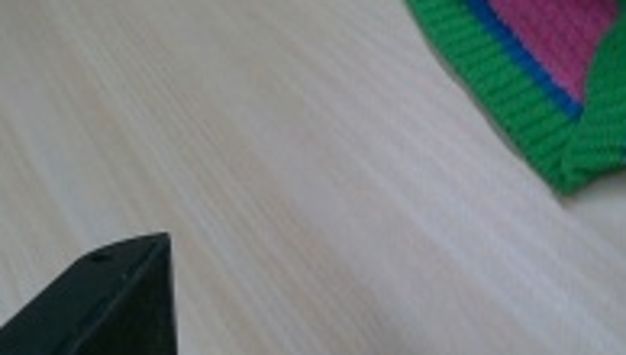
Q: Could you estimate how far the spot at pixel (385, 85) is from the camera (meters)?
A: Roughly 0.223 m.
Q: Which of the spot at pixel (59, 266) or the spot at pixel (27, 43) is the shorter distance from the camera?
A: The spot at pixel (59, 266).
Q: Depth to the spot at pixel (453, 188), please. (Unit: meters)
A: Roughly 0.197 m.
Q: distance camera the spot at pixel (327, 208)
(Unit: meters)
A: Roughly 0.202 m.
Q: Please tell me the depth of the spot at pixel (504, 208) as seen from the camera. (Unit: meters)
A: Roughly 0.191 m.
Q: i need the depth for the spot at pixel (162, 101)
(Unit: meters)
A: Roughly 0.237 m.
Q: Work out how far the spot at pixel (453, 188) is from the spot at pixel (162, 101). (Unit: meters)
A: Roughly 0.101 m.
